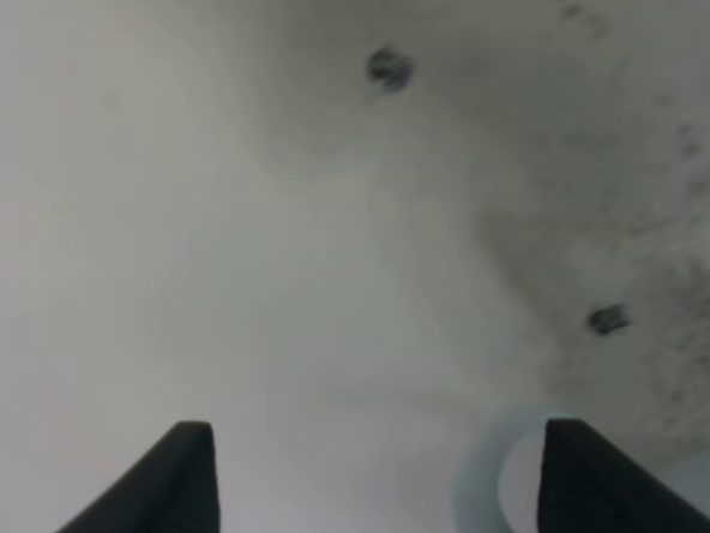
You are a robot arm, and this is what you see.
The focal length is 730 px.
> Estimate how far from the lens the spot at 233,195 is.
7.8 inches
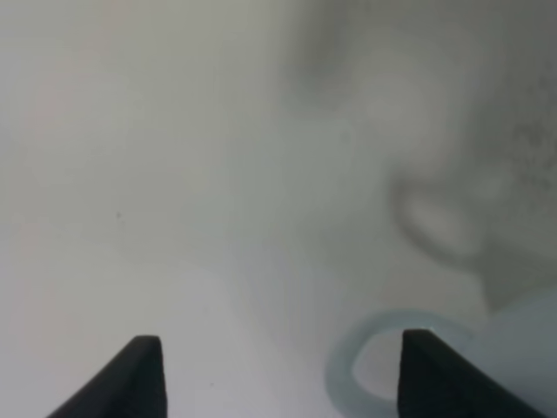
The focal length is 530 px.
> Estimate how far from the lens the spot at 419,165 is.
6.8 inches
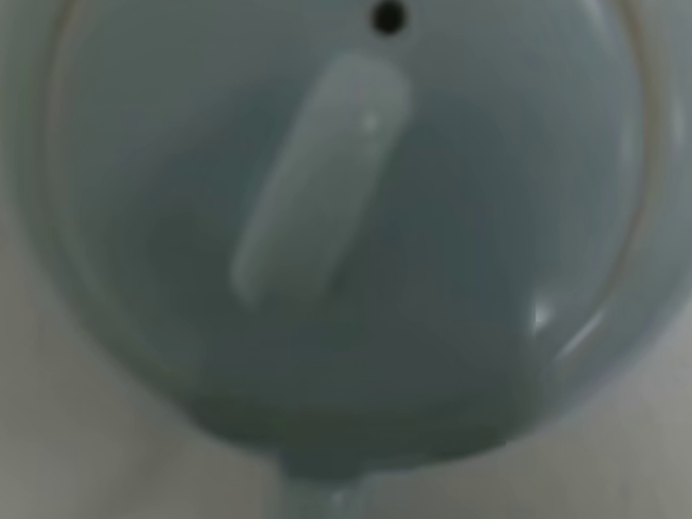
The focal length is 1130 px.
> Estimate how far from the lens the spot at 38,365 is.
7.0 inches
